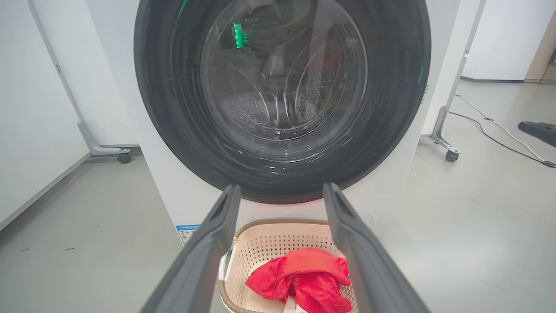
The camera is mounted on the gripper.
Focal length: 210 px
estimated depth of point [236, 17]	33.9 cm.
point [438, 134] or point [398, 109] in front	Point [398, 109].
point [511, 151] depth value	104.7 cm.
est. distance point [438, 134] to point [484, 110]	97.8 cm.
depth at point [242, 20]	34.3 cm.
